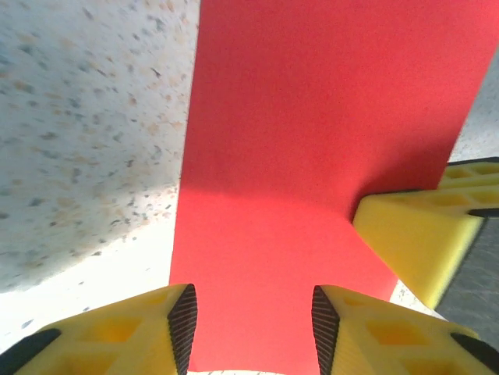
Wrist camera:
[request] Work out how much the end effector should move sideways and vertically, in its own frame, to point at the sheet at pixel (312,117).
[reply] 0.021 metres right, 0.045 metres up.
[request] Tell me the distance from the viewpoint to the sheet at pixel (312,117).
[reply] 0.111 metres.
